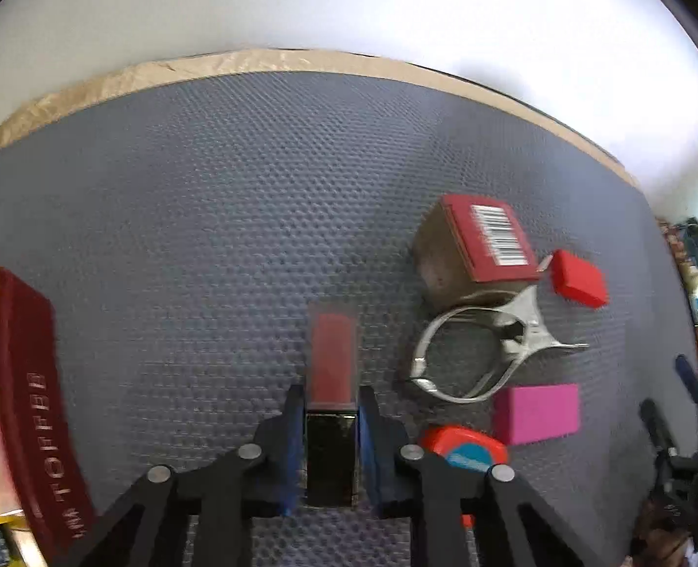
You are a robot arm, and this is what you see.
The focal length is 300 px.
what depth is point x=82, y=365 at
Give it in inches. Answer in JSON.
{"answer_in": 3.7}
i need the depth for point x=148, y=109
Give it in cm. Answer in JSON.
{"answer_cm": 16.7}
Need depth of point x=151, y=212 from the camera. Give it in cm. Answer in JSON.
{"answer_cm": 13.2}
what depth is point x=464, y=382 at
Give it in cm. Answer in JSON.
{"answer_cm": 12.9}
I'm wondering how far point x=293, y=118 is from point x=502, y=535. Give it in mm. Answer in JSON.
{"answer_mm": 229}
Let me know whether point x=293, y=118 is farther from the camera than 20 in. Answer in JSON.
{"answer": false}
